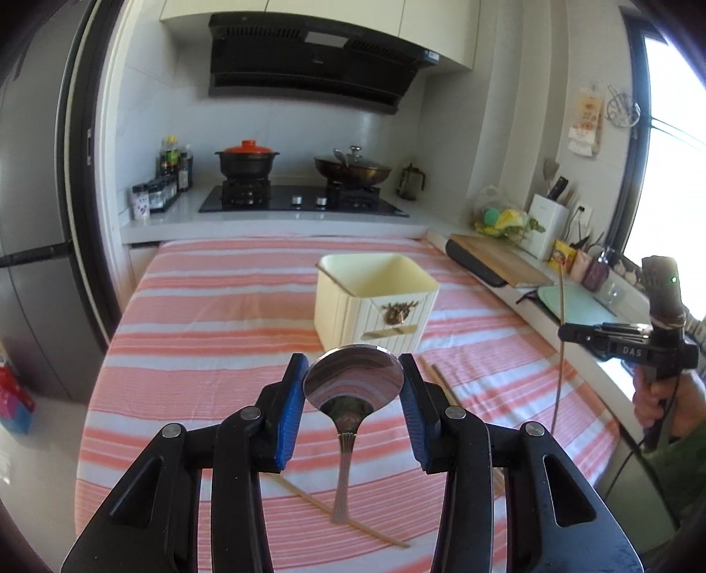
[INFO] depth to the spot at (x=502, y=269) (metres): 0.651
[INFO] the spot at (x=287, y=136) → the spot at (x=296, y=156) length (metres): 0.110
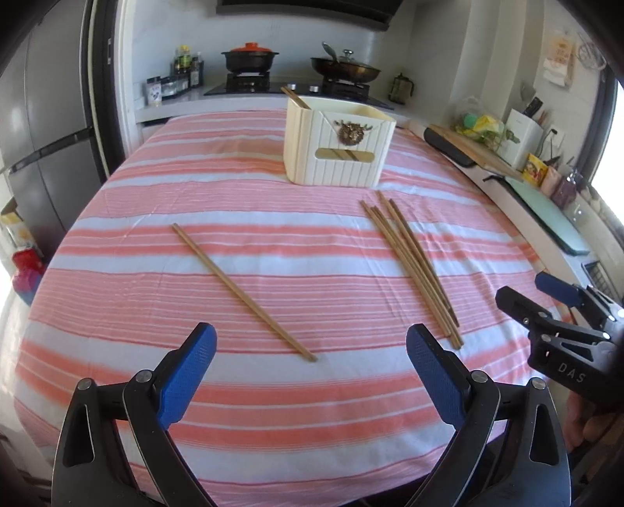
[INFO] depth to the spot at (x=433, y=369) (metres): 0.081
[INFO] the spot at (x=115, y=364) → the spot at (x=459, y=281) length (metres): 0.392
